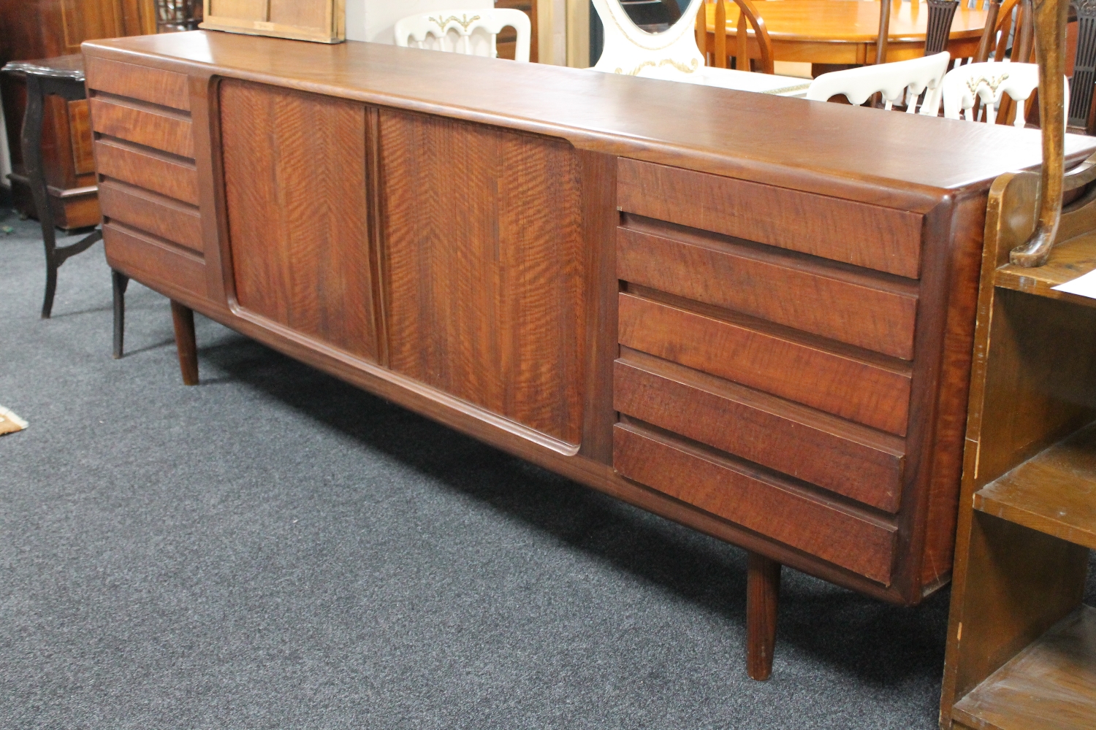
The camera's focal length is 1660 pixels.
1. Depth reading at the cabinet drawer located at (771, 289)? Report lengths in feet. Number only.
7.9
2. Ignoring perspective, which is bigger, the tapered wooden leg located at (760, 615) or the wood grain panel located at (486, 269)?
wood grain panel
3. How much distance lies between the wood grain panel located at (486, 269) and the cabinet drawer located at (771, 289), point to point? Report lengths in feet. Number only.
2.0
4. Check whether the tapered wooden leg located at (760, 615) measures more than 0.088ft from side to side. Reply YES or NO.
YES
